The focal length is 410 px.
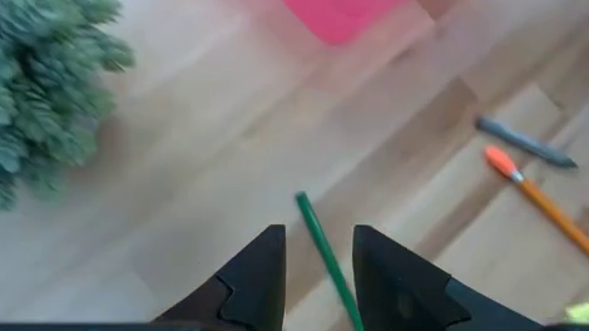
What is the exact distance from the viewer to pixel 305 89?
12.05 inches

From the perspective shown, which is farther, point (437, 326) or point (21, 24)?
point (21, 24)

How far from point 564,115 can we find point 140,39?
34.2 cm

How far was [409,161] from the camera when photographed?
1.002 ft

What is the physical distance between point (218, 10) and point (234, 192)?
14.1 cm

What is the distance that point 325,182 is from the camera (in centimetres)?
29.2

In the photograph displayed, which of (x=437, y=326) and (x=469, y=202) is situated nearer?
(x=437, y=326)

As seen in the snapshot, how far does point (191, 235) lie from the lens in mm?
269

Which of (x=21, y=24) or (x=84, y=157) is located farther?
(x=84, y=157)

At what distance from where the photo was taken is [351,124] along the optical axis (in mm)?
305

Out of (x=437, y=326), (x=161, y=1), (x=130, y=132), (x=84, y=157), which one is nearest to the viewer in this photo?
(x=437, y=326)

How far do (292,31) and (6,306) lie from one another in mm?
268

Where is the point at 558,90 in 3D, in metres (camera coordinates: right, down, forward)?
(0.221, -0.062, 0.342)

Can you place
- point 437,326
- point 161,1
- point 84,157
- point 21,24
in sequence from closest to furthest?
1. point 437,326
2. point 21,24
3. point 84,157
4. point 161,1

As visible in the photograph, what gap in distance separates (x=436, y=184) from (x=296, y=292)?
13.1cm

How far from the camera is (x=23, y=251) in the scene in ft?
0.821

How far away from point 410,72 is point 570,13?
170 millimetres

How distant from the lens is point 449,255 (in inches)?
11.54

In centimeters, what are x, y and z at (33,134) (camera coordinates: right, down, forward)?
(-11.5, -1.4, 17.6)

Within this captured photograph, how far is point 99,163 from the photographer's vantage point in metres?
0.270

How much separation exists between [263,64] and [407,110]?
0.380 feet

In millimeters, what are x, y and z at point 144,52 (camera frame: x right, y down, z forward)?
(-109, -82, 294)

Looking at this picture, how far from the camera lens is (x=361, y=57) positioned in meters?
0.320
